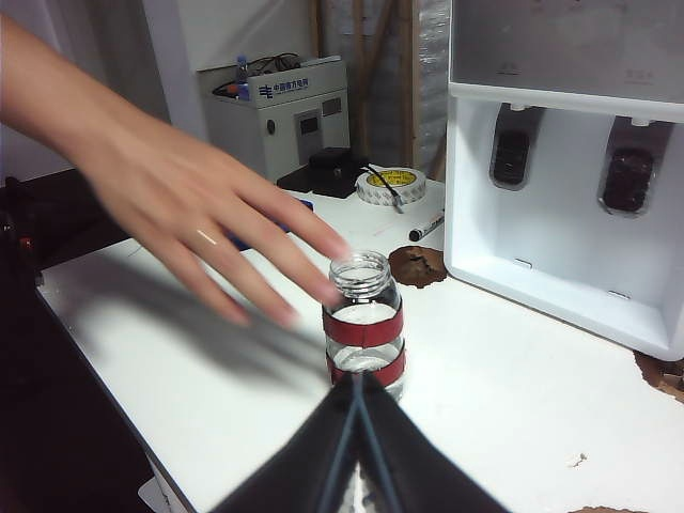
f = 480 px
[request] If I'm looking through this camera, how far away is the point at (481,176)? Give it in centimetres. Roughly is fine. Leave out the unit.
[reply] 52
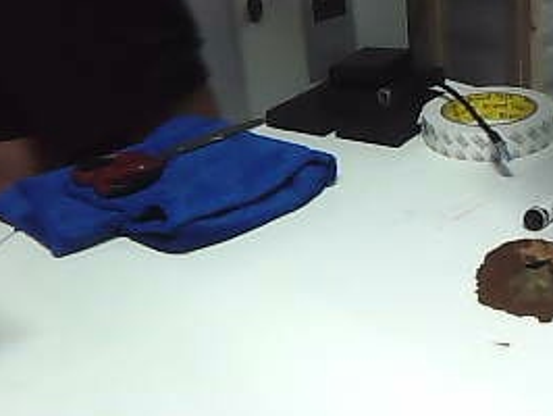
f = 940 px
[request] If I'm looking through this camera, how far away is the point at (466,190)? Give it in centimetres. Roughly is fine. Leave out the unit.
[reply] 73
